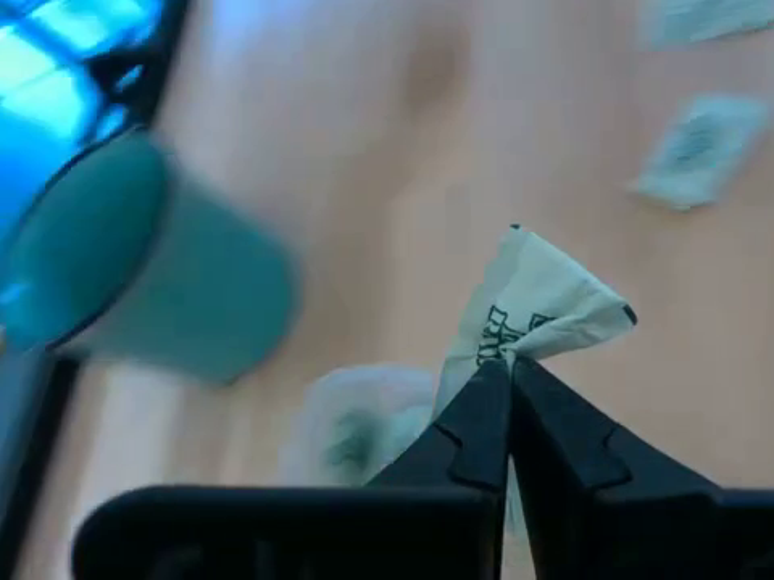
Operator: Would shoving the teal mug leftward bring it closer to the middle of the picture?
Robot: no
Operator: If the teal mug were laid flat and centered on top of the pale Stevia packet at (710, 139), would it overhang the edges?
Robot: yes
Operator: Reading the picture like a line of English text, which of the pale Stevia packet at (710, 139) or the teal mug would you reach first?
Robot: the teal mug
Operator: If you could just squeeze the pale Stevia packet at (710, 139) through an opening, would the teal mug make it through that same opening?
Robot: no
